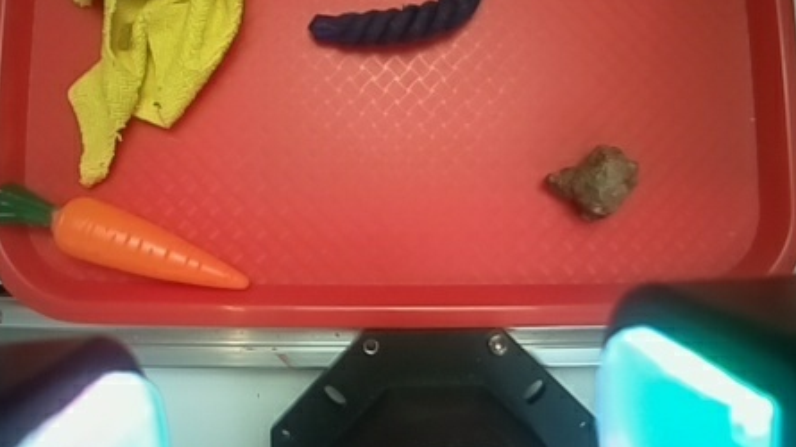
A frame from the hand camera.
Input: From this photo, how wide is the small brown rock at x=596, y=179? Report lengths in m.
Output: About 0.030 meters, judging by the image.
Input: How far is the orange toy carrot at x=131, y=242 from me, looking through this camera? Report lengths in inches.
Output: Looks like 11.1 inches.
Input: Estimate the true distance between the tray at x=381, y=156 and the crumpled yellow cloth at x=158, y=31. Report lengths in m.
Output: Roughly 0.130 meters in a straight line.
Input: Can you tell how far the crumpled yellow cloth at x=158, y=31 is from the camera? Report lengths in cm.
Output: 29.7 centimeters, roughly.
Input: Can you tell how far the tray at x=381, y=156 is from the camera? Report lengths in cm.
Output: I'd say 30.0 centimeters.
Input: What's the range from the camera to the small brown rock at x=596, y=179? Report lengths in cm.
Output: Around 28.4 centimeters.
